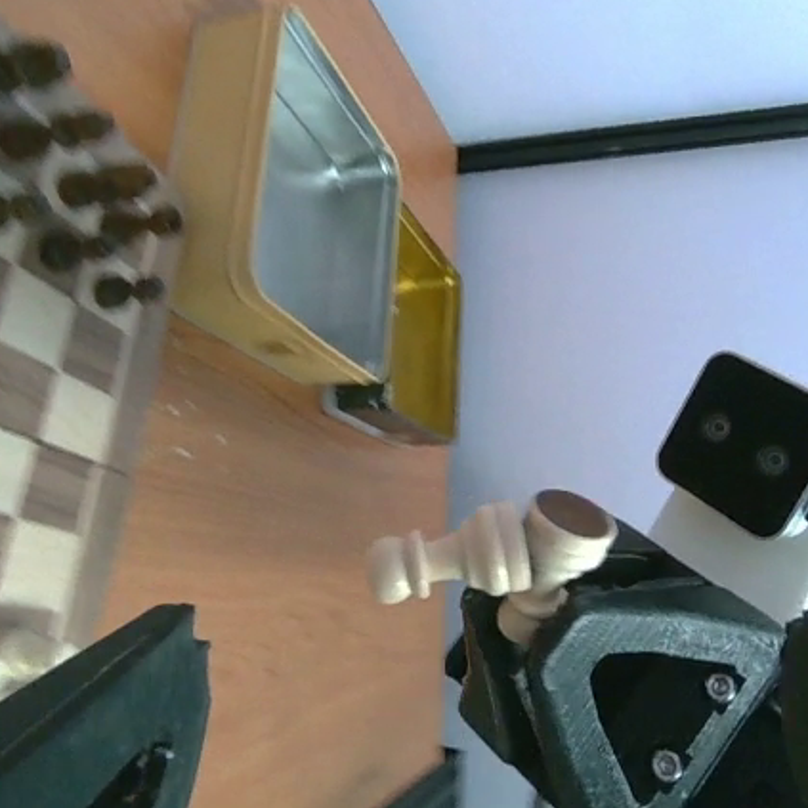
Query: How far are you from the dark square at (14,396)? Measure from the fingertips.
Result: 247 mm.
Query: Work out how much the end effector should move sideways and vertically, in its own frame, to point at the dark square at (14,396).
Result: 175 mm left, then 47 mm down.
